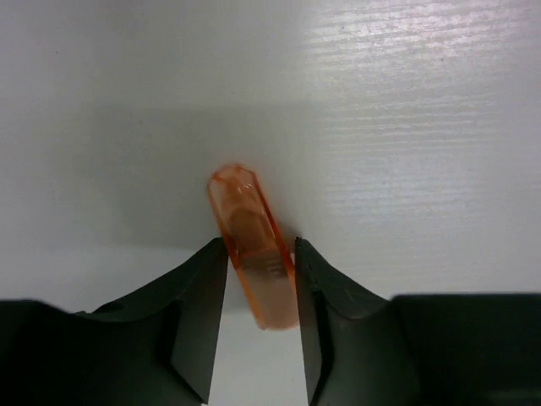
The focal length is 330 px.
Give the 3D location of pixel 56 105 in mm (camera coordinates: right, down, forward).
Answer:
(-80, -36, 121)

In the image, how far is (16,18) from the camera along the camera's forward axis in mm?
108

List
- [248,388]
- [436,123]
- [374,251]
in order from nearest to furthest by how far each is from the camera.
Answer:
[436,123] < [374,251] < [248,388]

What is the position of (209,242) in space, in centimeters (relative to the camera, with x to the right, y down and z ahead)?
(-2.7, 1.6, 13.7)

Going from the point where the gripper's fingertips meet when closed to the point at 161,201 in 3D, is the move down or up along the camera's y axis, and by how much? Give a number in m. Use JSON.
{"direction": "up", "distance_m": 0.019}

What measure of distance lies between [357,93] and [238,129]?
4.6cm

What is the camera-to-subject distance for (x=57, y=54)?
113 millimetres

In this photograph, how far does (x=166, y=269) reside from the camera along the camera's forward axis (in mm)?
156

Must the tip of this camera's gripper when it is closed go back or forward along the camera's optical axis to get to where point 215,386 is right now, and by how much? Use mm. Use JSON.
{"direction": "forward", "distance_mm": 49}

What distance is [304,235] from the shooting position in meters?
0.15

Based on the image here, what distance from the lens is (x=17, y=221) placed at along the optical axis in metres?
0.14

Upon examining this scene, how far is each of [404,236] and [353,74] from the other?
0.07 meters

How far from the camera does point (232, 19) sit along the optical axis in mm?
109

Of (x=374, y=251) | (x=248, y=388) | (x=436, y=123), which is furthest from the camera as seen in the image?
(x=248, y=388)

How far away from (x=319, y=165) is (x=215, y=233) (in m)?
0.05

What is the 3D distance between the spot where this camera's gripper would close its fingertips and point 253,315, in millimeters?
36

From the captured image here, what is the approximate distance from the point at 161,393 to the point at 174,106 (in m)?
0.09

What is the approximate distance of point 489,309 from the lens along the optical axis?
33 mm

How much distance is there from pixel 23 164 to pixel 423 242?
0.568ft

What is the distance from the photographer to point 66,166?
0.13 meters

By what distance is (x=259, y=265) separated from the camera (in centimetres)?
14.4

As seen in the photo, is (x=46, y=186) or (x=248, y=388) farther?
(x=248, y=388)

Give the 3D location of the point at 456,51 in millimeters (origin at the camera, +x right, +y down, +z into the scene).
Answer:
(63, -53, 114)

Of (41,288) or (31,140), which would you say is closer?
(31,140)

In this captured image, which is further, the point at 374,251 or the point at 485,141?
the point at 374,251

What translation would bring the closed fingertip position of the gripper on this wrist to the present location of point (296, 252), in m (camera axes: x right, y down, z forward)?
(0.016, 0.001, -0.018)

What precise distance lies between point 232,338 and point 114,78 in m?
0.14
